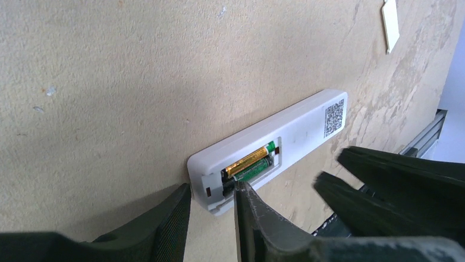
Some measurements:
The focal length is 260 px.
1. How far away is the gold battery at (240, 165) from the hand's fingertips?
approx 1.9 centimeters
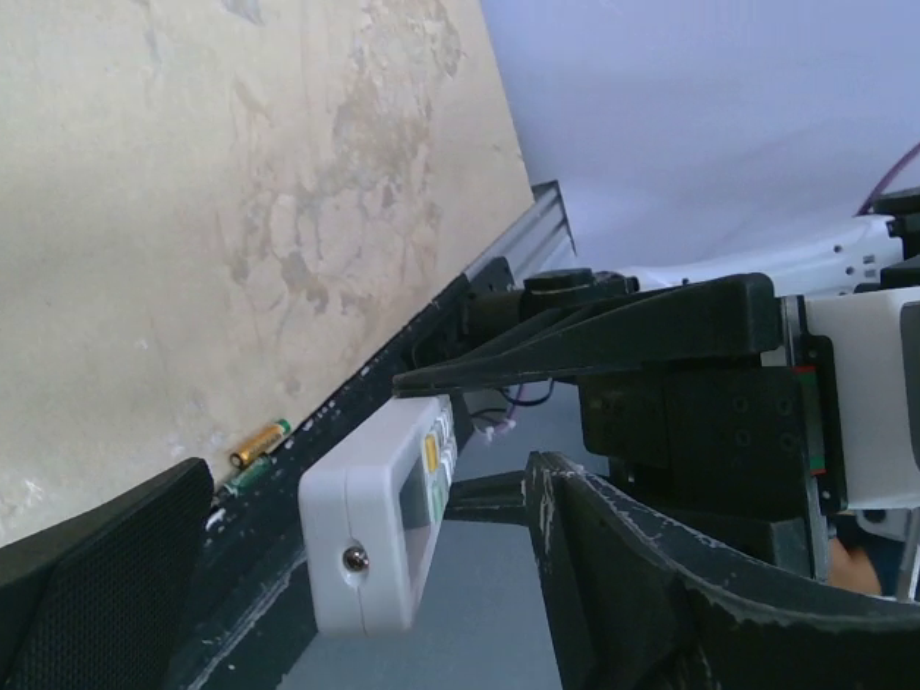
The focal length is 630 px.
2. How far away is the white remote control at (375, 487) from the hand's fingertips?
approx 2.4 centimeters
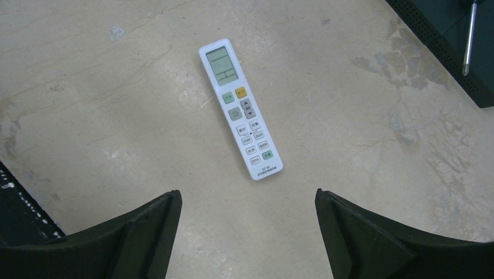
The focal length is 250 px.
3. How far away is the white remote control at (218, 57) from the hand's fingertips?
approx 16.4 centimeters
